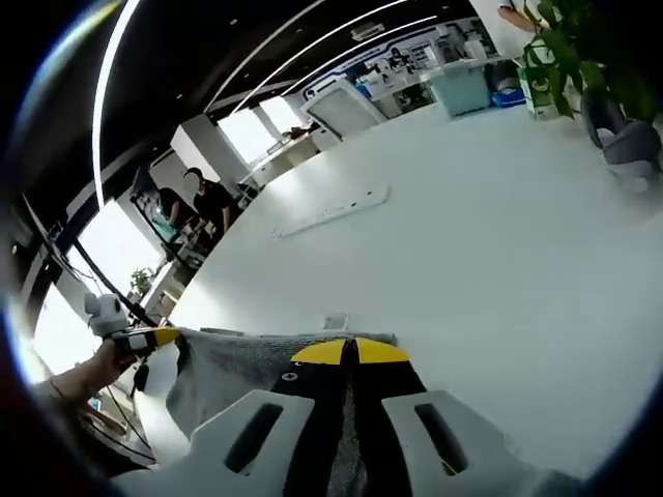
In the real scene, the towel seen at x=223, y=368 and the point at x=428, y=281 are separated by 9.6 in, point to point.
In the real scene, the point at x=250, y=75 and the point at x=383, y=180 are separated by 206.7 in, point to point.
In the real scene, the point at x=502, y=391 and the point at x=202, y=361 are separated by 12.7 in, point to point.
In the real scene, the point at x=234, y=152 and the point at x=240, y=326 are separated by 197.4 in, point to point.
The depth of the towel seen at x=223, y=368 is 7.8 in.
Looking at the point at x=383, y=180 and the point at x=502, y=391, the camera sits closer to the point at x=502, y=391.
The depth of the point at x=250, y=75 is 138.9 in.
The point at x=428, y=281 lies at roughly 7.2 in from the camera.
